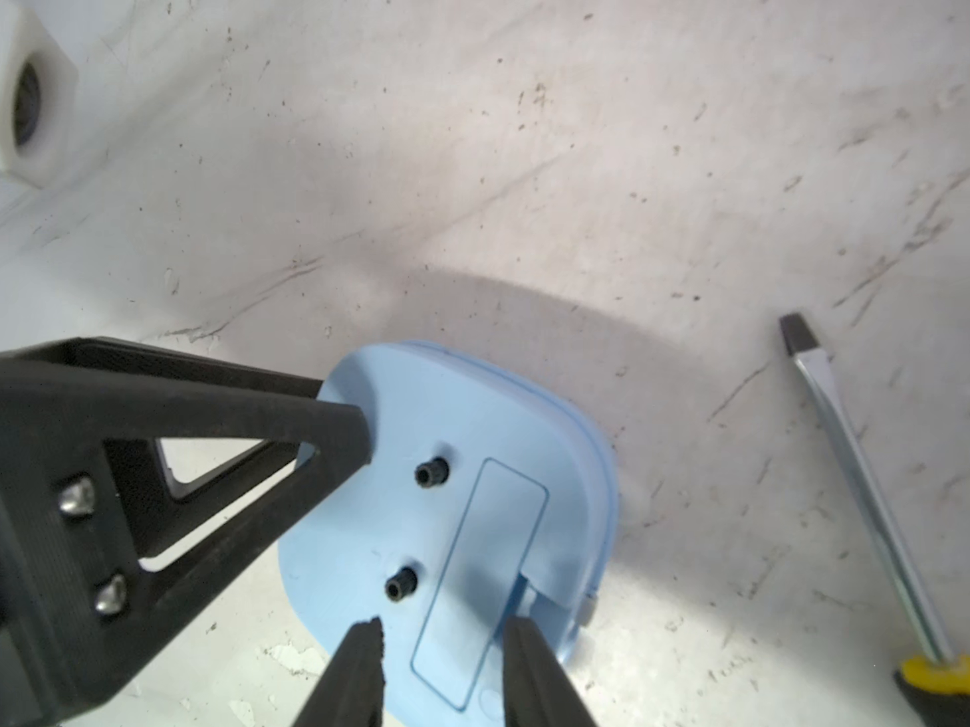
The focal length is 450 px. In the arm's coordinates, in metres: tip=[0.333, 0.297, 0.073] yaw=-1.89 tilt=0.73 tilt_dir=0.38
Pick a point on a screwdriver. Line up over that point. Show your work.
Screwdriver: at (965, 699)
Going straight down, the gripper lands at: (474, 616)
Gap right in the image ≈ 0.092 m
Gap up in the image ≈ -0.004 m
Image right, in the arm's axes = (cos(yaw), sin(yaw)) = (cos(-1.89), sin(-1.89)) = (-0.314, -0.949)
Image up, in the arm's axes = (-sin(yaw), cos(yaw)) = (0.949, -0.314)
Move = gap right × image right + gap up × image up = 0.092 × (-0.314, -0.949) + (-0.004) × (0.949, -0.314) = (-0.033, -0.086) m
Goal = tip + move = (0.333, 0.297) + (-0.033, -0.086) = (0.300, 0.211) m
Distance to move = √((-0.033)² + (-0.086)²) = 0.092 m
Lined up before the move (within 0.02 m)? 0.092 ≥ 0.02, so no
